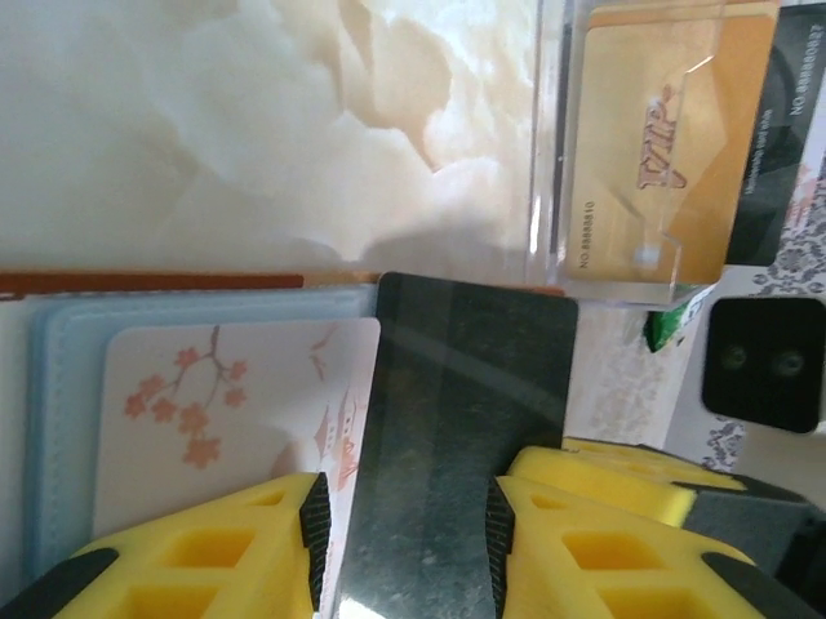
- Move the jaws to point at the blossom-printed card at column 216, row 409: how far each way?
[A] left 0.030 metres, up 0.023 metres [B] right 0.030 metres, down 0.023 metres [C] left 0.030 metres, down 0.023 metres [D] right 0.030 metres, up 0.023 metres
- [A]
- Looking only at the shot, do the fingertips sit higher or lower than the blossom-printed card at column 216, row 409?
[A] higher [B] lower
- [B]
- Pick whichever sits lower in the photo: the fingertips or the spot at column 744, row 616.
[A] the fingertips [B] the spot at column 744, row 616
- [B]
